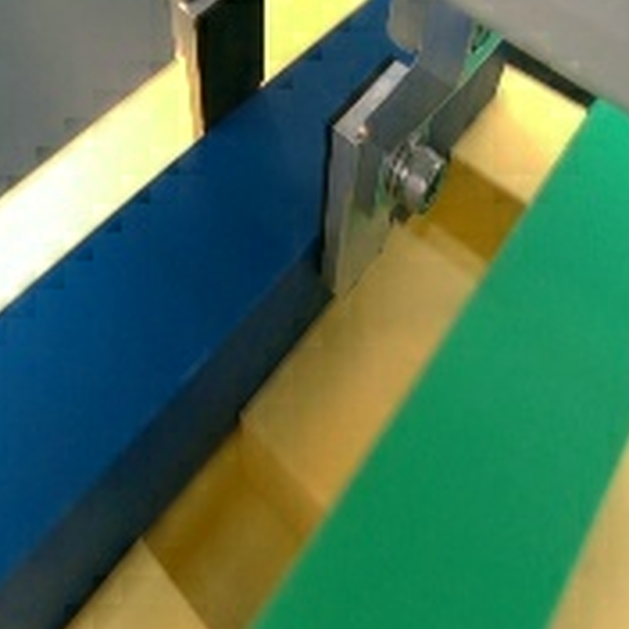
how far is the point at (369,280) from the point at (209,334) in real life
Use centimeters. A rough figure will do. 7 centimeters
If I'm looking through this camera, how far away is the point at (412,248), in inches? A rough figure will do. 7 inches
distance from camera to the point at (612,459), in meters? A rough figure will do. 0.11 meters
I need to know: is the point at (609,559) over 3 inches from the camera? yes
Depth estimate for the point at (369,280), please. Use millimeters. 164 millimeters
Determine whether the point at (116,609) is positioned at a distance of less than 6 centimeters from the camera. no
